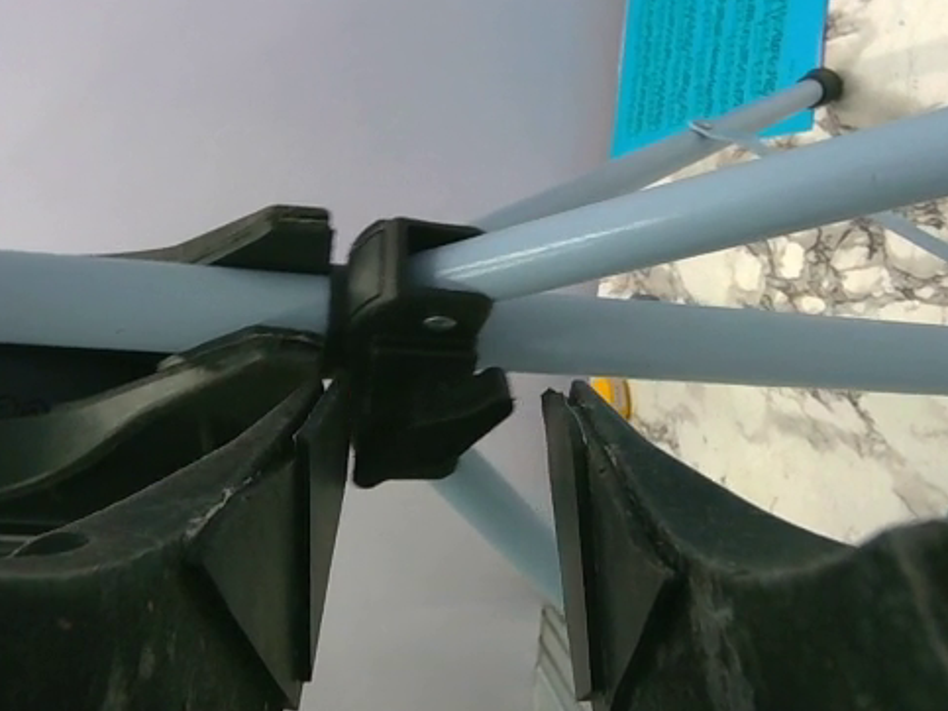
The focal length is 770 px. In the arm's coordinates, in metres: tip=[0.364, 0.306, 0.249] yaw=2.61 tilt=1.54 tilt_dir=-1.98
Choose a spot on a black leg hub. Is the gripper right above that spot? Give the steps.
Black leg hub: pixel (409, 344)
Where the gripper would land: (452, 399)
Error right in the image ≈ 0.003 m
Error up in the image ≈ 0.009 m
Image right, in the arm's axes = (cos(yaw), sin(yaw)) = (cos(2.61), sin(2.61)) = (-0.862, 0.507)
Image up, in the arm's axes = (-sin(yaw), cos(yaw)) = (-0.507, -0.862)
Move = error right × image right + error up × image up = 0.003 × (-0.862, 0.507) + 0.009 × (-0.507, -0.862) = (-0.007, -0.006) m
Goal = tip + move = (0.364, 0.306) + (-0.007, -0.006) = (0.357, 0.300) m
Distance to move = √((-0.007)² + (-0.006)²) = 0.009 m
Lined up (within 0.02 m)? 0.009 < 0.02, so yes
